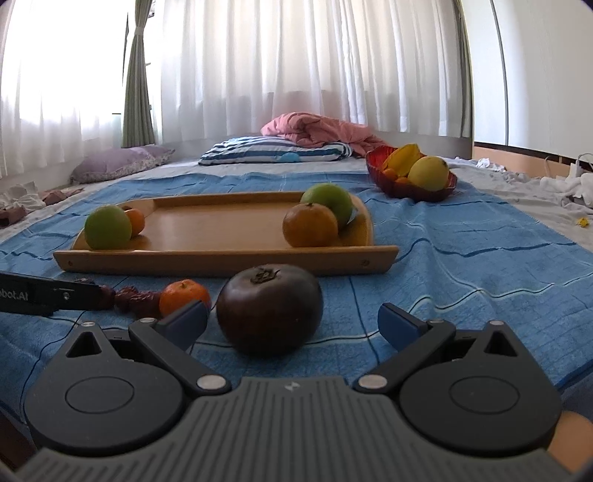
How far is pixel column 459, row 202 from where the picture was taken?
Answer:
47.6 centimetres
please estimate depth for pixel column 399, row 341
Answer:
10.3 centimetres
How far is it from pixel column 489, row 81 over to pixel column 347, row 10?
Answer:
101.9 centimetres
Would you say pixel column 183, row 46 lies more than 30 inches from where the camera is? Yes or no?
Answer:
yes
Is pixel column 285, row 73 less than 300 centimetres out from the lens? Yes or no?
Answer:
yes
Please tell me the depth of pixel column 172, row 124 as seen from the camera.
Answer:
171.5 centimetres
